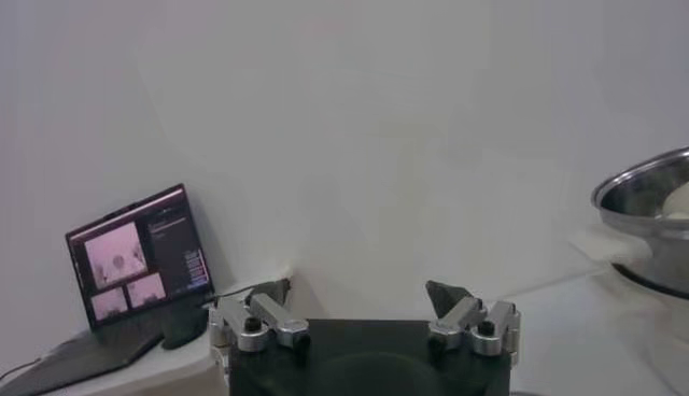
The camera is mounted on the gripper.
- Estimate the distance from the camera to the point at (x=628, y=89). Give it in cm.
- 62.7cm
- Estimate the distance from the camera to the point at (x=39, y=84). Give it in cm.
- 82.3cm
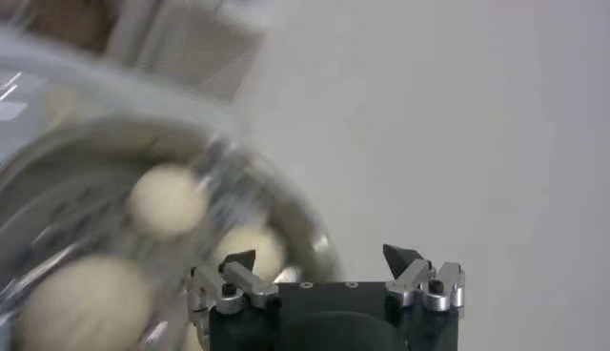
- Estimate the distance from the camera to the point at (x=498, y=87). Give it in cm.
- 46.5cm
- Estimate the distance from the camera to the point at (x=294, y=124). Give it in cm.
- 74.0cm
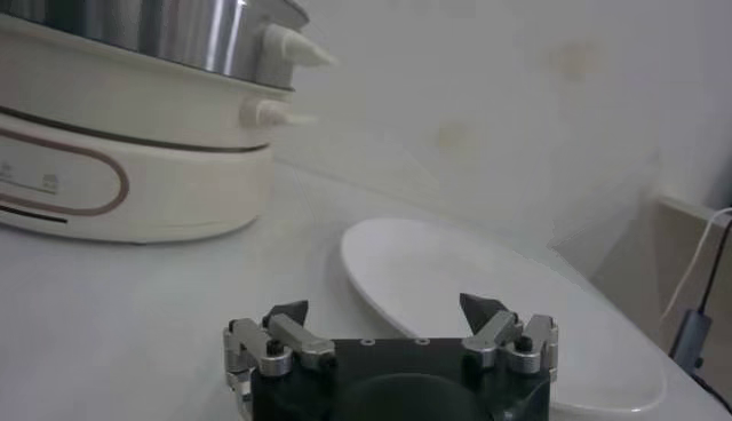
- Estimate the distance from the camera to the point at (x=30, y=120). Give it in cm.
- 25.5cm
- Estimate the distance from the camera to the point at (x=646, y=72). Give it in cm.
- 64.6cm
